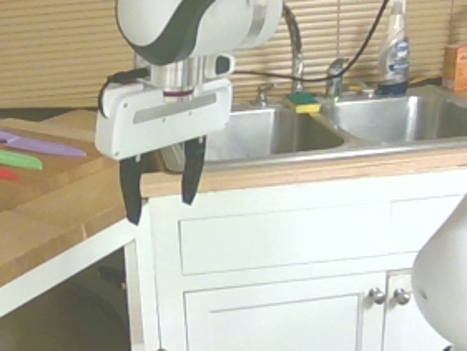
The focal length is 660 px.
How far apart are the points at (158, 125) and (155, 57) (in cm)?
16.5
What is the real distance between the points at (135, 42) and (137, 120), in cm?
14.6
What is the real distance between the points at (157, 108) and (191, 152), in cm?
10.1
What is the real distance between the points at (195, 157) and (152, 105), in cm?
11.8
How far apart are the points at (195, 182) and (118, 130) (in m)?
0.170
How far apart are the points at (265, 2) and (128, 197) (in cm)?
29.6
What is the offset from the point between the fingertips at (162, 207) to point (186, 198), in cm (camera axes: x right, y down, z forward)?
3.4, -1.1, 1.9
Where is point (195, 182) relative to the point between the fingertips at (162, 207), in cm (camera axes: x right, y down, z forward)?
4.4, -3.3, 1.0
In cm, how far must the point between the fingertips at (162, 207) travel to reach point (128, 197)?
5.8
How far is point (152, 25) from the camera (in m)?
0.606
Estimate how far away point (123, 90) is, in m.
0.744
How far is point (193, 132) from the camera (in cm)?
83.1
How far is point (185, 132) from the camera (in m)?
0.820
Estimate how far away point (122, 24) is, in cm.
63.3
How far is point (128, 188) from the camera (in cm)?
82.1
